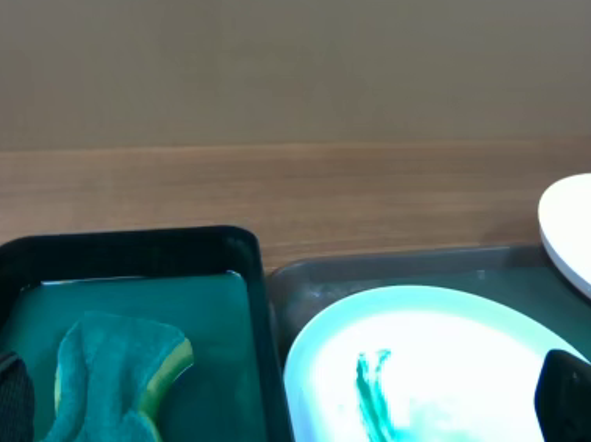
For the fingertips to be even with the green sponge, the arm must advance 14 centimeters.
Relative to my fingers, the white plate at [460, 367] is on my right.
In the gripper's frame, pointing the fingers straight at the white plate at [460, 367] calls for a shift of 11 centimeters right and 16 centimeters down.
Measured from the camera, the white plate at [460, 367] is 31 centimeters away.
